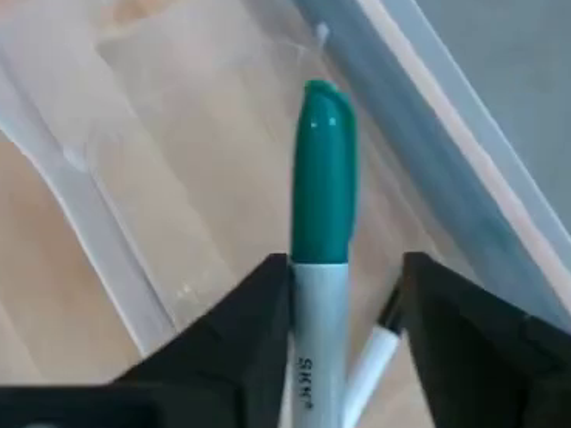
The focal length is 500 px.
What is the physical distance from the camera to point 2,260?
8.80 inches

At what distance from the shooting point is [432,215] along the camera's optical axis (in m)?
0.249

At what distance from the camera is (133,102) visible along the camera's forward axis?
24.1 centimetres

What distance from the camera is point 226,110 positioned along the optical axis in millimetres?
246

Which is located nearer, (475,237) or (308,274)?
(308,274)

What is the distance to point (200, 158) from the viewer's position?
0.789 feet

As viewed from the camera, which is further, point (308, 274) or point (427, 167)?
point (427, 167)

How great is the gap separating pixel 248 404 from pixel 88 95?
0.690 feet

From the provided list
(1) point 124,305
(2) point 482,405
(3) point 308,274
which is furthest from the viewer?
(1) point 124,305

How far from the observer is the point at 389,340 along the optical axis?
23.6cm

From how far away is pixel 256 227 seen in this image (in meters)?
0.238

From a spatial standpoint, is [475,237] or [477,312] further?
[475,237]

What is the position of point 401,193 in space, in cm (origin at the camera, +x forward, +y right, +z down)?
(24.9, 5.8, -1.0)

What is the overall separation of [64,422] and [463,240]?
0.768 feet

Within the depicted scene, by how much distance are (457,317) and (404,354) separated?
0.163 m

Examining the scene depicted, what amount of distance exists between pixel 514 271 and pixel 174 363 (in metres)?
0.214

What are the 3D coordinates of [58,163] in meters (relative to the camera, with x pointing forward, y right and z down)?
(0.233, -0.103, -0.023)

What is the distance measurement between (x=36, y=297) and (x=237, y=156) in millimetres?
107

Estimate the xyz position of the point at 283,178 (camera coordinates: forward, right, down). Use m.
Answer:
(0.244, 0.000, -0.017)

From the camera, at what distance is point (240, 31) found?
0.831 feet

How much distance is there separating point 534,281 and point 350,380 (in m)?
0.099

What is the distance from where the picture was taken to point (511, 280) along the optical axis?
0.240 metres

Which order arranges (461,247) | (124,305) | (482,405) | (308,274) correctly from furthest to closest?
1. (461,247)
2. (124,305)
3. (308,274)
4. (482,405)
